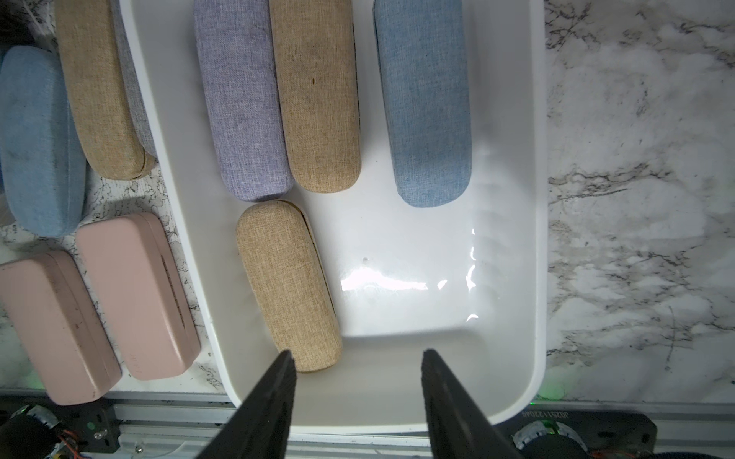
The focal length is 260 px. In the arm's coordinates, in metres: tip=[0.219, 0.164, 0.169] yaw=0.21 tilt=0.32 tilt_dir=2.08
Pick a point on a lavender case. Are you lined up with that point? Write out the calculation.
Lavender case: pixel (242, 107)
Spot straight below the gripper: (377, 253)
Error right in the picture: about -0.103 m
Error up in the picture: about 0.116 m
Picture right, in the arm's axes = (cos(yaw), sin(yaw)) = (cos(0.21), sin(0.21)) = (0.978, 0.208)
Picture up, in the arm's axes = (-sin(yaw), cos(yaw)) = (-0.208, 0.978)
Move = error right * picture right + error up * picture up = -0.103 * (0.978, 0.208) + 0.116 * (-0.208, 0.978) = (-0.125, 0.092) m
Target = tip + move = (0.219, 0.164) + (-0.125, 0.092) = (0.094, 0.256) m
Length of the move = sqrt((-0.125)^2 + 0.092^2) = 0.155 m
Lined up (within 0.02 m)? 0.155 >= 0.02, so no
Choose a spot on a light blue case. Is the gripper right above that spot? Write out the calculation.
Light blue case: pixel (423, 103)
Spot straight below the gripper: (377, 253)
Error right in the picture: about 0.033 m
Error up in the picture: about 0.117 m
Picture right, in the arm's axes = (cos(yaw), sin(yaw)) = (cos(0.21), sin(0.21)) = (0.978, 0.208)
Picture up, in the arm's axes = (-sin(yaw), cos(yaw)) = (-0.208, 0.978)
Move = error right * picture right + error up * picture up = 0.033 * (0.978, 0.208) + 0.117 * (-0.208, 0.978) = (0.008, 0.121) m
Target = tip + move = (0.219, 0.164) + (0.008, 0.121) = (0.227, 0.285) m
Length of the move = sqrt(0.008^2 + 0.121^2) = 0.121 m
Lined up (within 0.02 m)? 0.121 >= 0.02, so no
